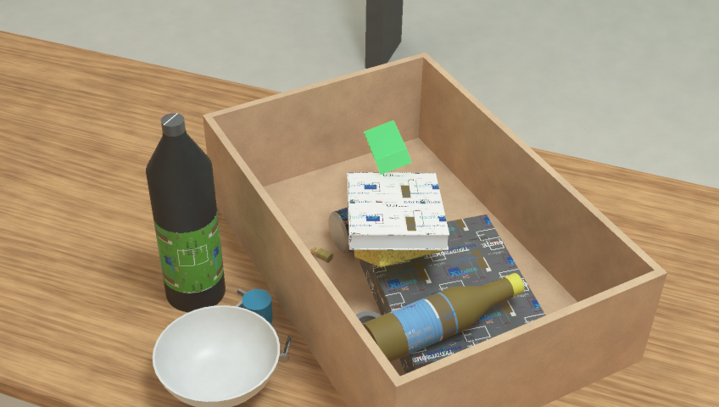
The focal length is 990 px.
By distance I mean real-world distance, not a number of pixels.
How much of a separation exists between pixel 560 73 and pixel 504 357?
2.594 meters

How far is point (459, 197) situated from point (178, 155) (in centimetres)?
54.0

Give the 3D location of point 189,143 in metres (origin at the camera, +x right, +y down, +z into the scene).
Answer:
(-0.221, -0.078, 1.293)

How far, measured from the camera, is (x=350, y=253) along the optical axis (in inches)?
60.56

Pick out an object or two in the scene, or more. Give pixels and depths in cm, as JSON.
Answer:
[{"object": "bowl", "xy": [216, 356], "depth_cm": 137.3}, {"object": "book", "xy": [395, 212], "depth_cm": 139.4}]

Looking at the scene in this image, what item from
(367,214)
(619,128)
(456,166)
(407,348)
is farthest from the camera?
(619,128)

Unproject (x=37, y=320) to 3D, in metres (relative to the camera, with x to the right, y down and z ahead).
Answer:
(-0.463, 0.168, 1.428)

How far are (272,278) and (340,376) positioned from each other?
21.6cm

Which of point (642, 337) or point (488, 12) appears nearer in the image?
point (642, 337)

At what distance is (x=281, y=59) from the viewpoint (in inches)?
145.55

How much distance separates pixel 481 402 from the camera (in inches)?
48.68

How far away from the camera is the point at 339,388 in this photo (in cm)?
132.1

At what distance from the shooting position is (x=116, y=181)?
1.670 metres

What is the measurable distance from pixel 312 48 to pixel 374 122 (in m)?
2.120

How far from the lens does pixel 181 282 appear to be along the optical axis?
140.5 centimetres

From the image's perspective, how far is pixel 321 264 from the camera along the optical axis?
59.79 inches

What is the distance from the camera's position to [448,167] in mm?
1702

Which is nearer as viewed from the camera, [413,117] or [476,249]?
[476,249]
